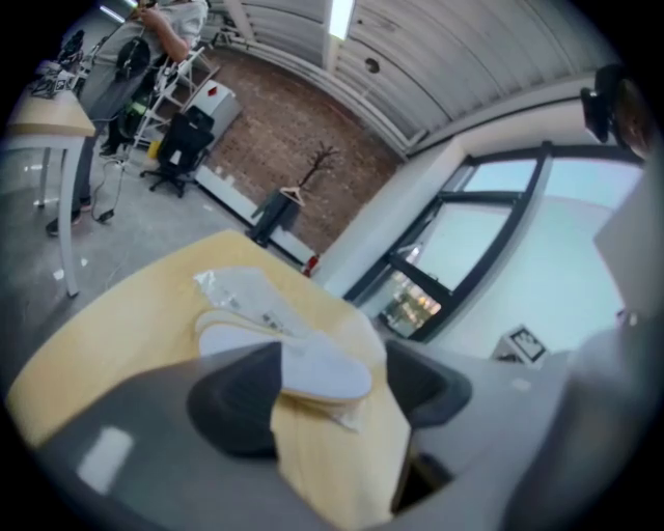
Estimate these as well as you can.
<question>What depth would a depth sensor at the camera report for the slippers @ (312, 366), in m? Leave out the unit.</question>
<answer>0.20</answer>
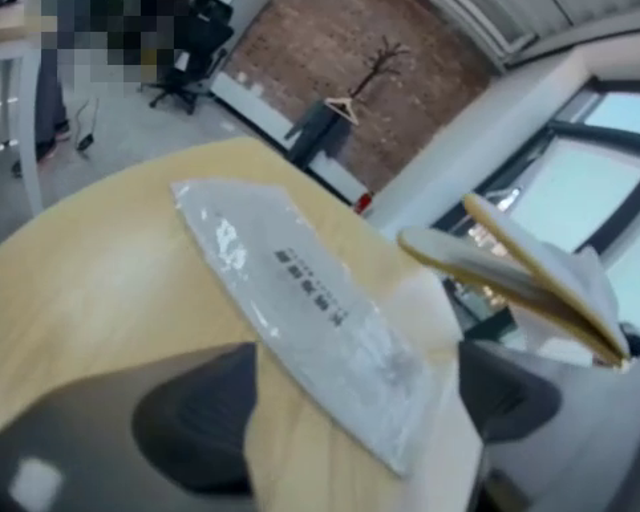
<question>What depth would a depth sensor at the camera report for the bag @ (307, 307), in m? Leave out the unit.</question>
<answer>0.21</answer>
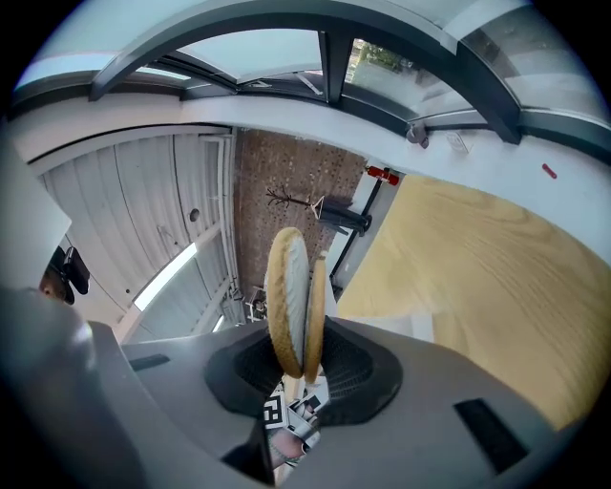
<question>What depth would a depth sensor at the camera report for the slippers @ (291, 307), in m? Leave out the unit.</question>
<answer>0.08</answer>
